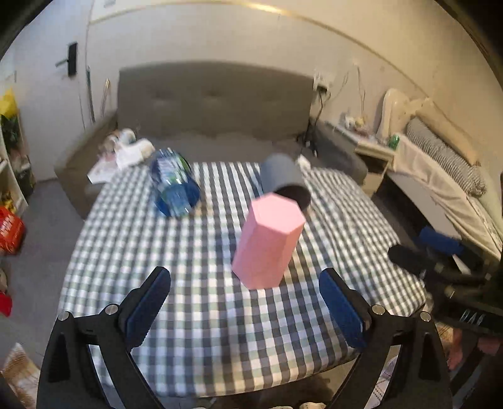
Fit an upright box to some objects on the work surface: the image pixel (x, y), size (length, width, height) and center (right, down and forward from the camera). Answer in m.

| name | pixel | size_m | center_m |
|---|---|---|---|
| pink hexagonal prism | [273, 226] | [0.056, 0.056, 0.094] | [0.013, 0.047, 0.201] |

